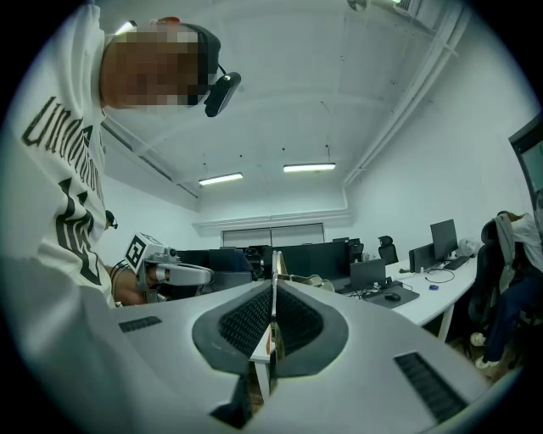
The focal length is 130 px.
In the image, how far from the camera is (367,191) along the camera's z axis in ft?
10.03

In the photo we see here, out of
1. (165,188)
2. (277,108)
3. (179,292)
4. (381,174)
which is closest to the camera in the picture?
(179,292)

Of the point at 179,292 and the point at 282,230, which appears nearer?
the point at 179,292

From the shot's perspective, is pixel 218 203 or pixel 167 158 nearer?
pixel 167 158

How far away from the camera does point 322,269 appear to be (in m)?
0.85

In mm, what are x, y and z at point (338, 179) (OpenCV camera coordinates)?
(2247, -1332, 4160)

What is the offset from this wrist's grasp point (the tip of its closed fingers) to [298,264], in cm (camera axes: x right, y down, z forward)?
(17.5, 27.7, 75.7)

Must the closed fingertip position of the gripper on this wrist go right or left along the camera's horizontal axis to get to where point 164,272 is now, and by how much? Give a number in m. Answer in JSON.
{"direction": "left", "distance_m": 0.200}

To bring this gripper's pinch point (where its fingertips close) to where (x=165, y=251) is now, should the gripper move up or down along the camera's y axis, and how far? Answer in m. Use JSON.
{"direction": "down", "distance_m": 0.024}

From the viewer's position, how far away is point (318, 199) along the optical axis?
413.1 centimetres

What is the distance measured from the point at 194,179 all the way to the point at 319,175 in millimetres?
4037

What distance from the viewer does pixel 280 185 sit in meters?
4.34

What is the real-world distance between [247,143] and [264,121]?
2.381ft

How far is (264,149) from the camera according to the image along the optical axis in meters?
3.01

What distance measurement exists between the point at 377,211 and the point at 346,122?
7.283 ft

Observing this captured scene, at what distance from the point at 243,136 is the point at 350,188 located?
369.0 centimetres

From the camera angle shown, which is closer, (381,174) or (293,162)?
(381,174)

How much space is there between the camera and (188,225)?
155.86 inches

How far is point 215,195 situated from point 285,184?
104.75 inches

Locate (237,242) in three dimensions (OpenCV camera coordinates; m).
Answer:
(-1.298, 0.897, 4.470)

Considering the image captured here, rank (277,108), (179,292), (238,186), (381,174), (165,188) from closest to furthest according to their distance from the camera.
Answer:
(179,292) < (277,108) < (381,174) < (165,188) < (238,186)

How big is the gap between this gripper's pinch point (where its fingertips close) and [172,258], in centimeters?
27.3

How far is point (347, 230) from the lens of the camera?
3999mm

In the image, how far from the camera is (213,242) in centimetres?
443.2

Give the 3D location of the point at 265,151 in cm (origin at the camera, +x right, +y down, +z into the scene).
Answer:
(-20.9, -168.3, 307.0)

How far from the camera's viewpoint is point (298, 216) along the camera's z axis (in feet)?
12.91

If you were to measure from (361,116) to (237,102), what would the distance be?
242.0cm
